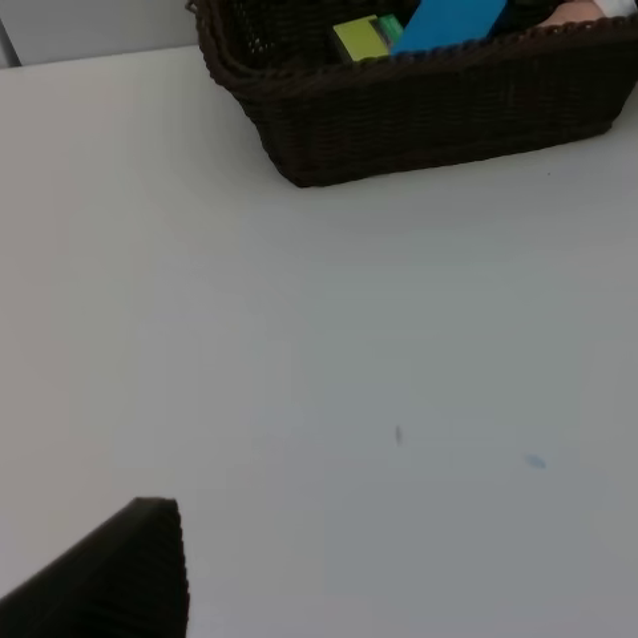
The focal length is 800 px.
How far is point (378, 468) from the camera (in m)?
0.403
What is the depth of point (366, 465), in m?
0.404
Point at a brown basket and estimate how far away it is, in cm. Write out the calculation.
Pixel: (513, 92)
Endpoints: (233, 93), (629, 93)
Size in the image = 629 - 233 = 396 px
Physical size ≈ 24.9 cm
Depth = focal length × physical size / size in the image = 800 × 24.9 / 396 = 50.3 cm
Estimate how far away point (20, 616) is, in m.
0.087
